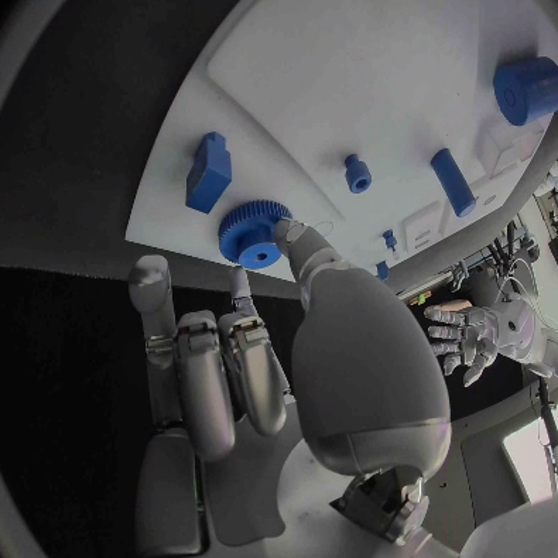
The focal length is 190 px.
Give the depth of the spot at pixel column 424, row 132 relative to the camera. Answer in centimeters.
7.7
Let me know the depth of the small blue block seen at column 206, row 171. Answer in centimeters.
7.0
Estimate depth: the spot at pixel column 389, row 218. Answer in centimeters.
18.1
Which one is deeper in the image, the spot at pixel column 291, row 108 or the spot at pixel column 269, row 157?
spot at pixel column 269, row 157
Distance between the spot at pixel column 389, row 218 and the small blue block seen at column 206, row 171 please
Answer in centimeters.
18.5
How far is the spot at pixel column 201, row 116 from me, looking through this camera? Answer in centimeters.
7.1
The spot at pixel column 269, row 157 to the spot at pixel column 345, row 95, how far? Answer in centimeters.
4.9
